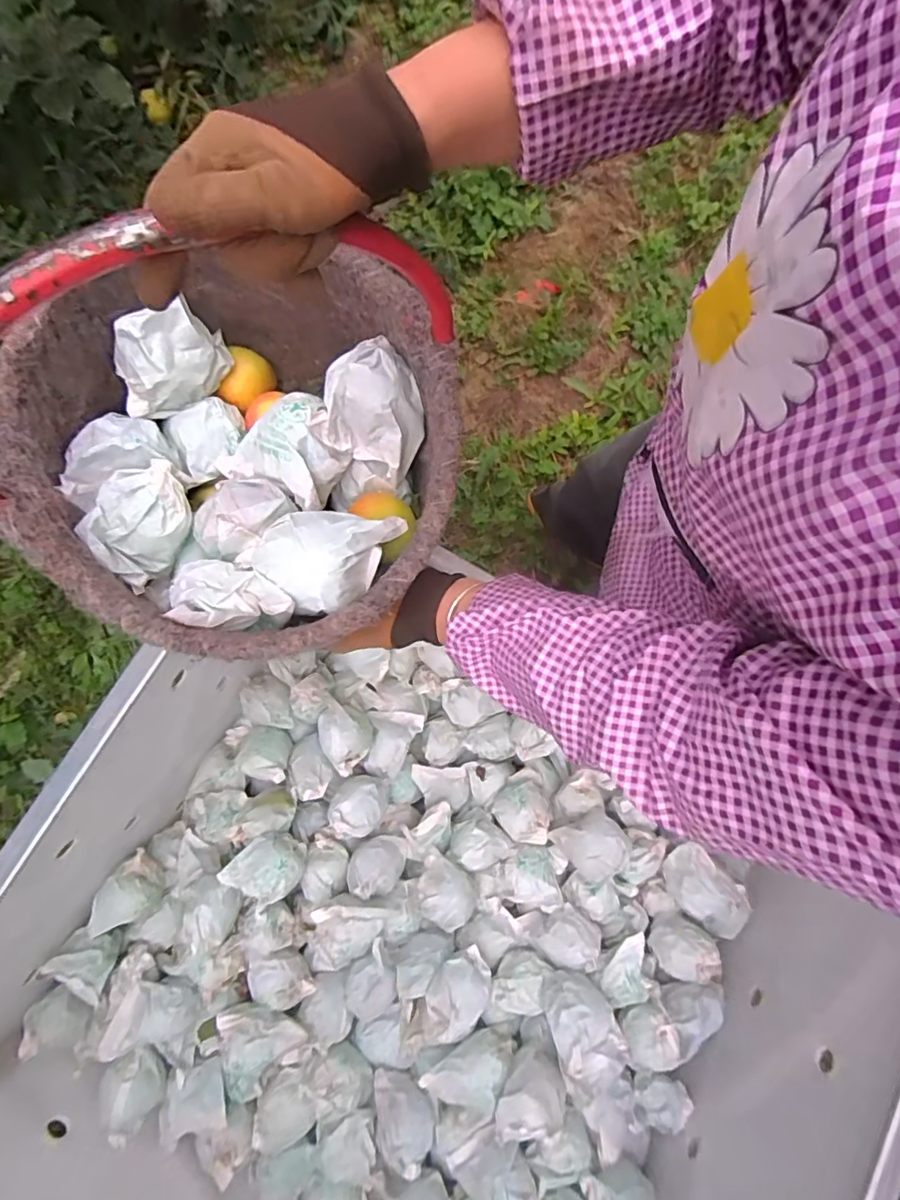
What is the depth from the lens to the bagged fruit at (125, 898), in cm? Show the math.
Edge pixels: (88, 935), (159, 865)
True span across the line of sight ≈ 16.6 cm
Span in pixels = √((159 − 88)² + (935 − 865)²) = 100 px
Focal length ≈ 560 px
Depth = focal length × true span / span in pixels = 560 × 16.6 / 100 = 93.0 cm
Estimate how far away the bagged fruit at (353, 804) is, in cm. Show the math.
Edge pixels: (357, 775), (357, 840)
True span across the line of sight ≈ 11.7 cm
Span in pixels = 840 − 775 = 65 px
Depth = focal length × true span / span in pixels = 560 × 11.7 / 65 = 100.8 cm
